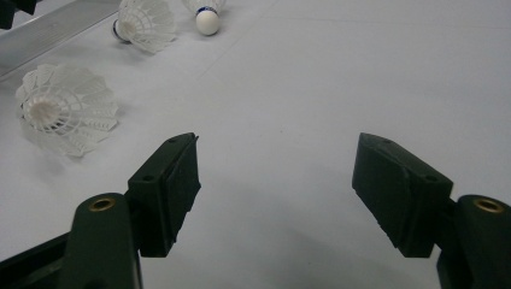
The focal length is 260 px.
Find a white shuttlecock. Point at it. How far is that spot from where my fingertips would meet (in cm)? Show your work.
Where the fingertips would meet: pixel (275, 159), depth ~ 11.2 cm
White shuttlecock: pixel (66, 102), depth ~ 17.8 cm
Forward = object depth - fingertip depth = 17.8 - 11.2 = 6.6 cm
Right of the fingertips ~ -13.8 cm
Down from the fingertips ~ -3.5 cm
Total distance = sqrt(forward**2 + right**2 + down**2) = sqrt(6.6**2 + (-13.8)**2 + (-3.5)**2) = 15.7 cm
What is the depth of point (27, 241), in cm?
14.6
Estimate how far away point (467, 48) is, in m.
0.215
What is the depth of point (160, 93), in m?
0.231
